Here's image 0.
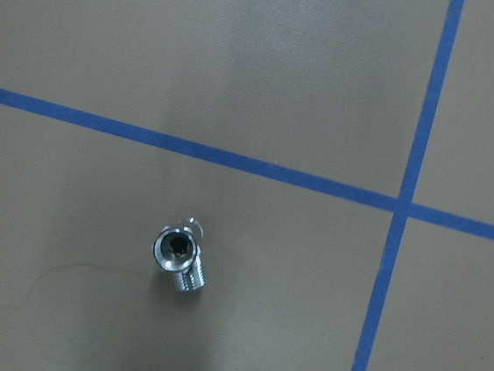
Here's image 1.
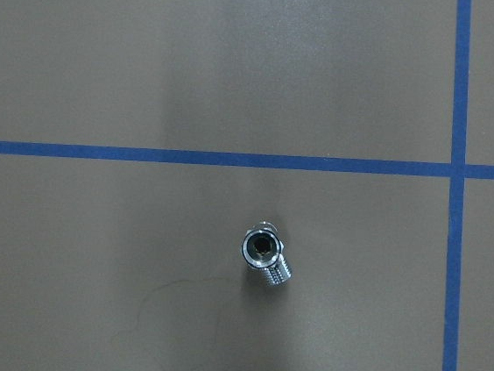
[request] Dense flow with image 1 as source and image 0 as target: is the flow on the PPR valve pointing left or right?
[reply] left
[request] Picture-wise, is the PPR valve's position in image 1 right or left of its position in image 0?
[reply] right
